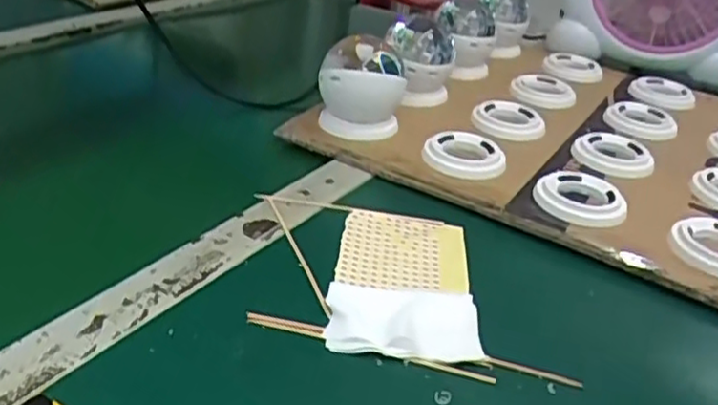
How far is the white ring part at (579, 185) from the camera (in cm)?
55.4
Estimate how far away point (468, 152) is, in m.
0.594
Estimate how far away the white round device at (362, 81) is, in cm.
63.9
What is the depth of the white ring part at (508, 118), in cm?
68.8
